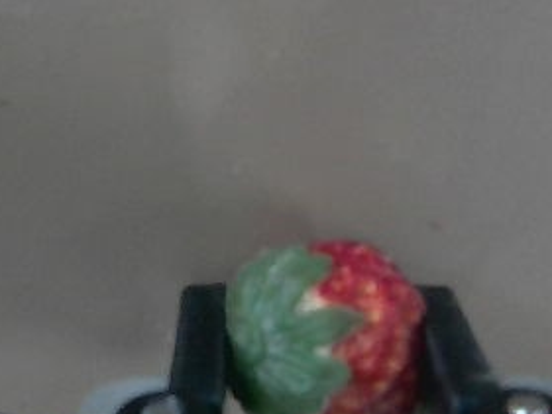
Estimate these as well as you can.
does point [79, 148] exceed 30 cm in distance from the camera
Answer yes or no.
no

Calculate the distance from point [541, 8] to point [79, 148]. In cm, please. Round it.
7 cm

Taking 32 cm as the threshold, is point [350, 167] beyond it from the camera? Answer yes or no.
no

